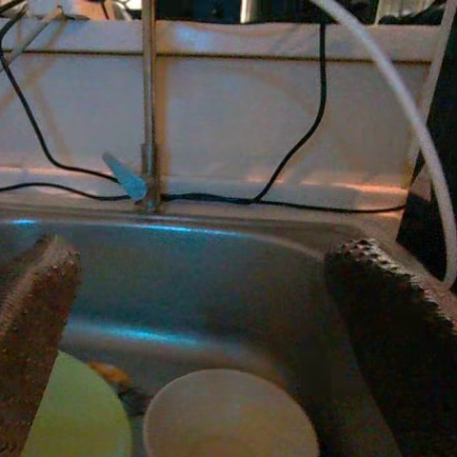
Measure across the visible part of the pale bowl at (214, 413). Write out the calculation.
Physical span ≈ 16.2 cm
Endpoints: (146, 413), (305, 413)
Span in pixels = 305 − 146 = 159 px
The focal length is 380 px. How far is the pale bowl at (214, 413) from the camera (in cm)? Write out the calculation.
Distance = focal length × physical span ÷ span in pixels = 380 × 16.2 ÷ 159 = 38.7 cm
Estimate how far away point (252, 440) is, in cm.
37.3
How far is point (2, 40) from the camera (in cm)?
47.5
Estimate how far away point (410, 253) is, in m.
0.405
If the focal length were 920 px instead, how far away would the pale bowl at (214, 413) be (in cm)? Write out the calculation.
Distance = focal length × physical span ÷ span in pixels = 920 × 16.2 ÷ 159 = 93.7 cm
